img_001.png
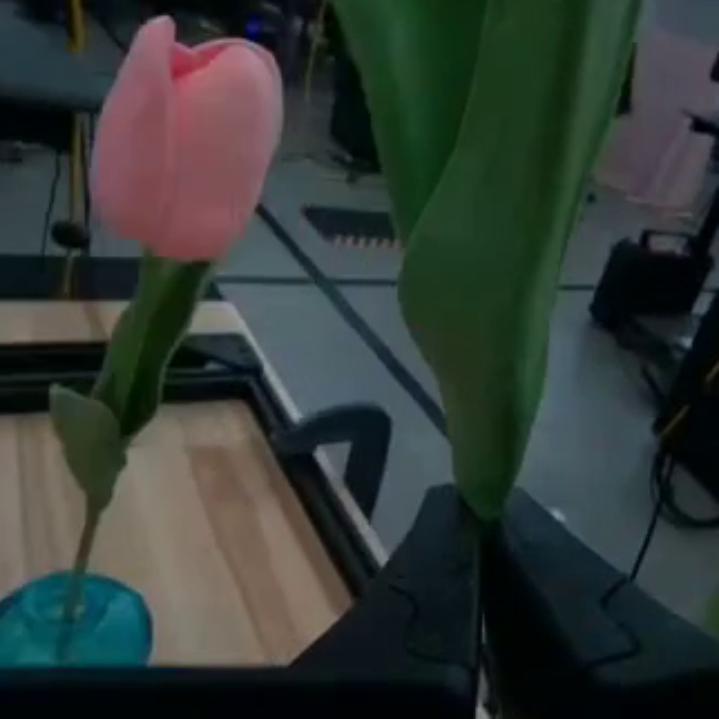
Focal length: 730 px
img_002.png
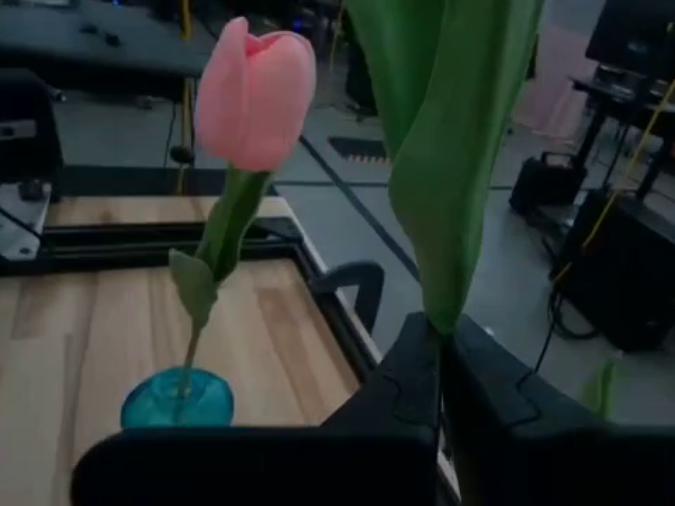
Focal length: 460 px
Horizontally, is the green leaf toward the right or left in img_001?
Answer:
Left.
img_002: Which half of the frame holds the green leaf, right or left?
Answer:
Left.
